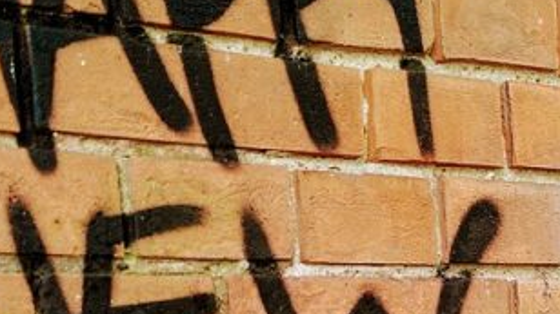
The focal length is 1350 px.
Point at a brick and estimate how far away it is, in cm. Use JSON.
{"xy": [239, 95], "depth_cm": 88.6}
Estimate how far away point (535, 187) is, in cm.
96.8
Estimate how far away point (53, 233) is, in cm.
84.2
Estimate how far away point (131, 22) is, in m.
0.865
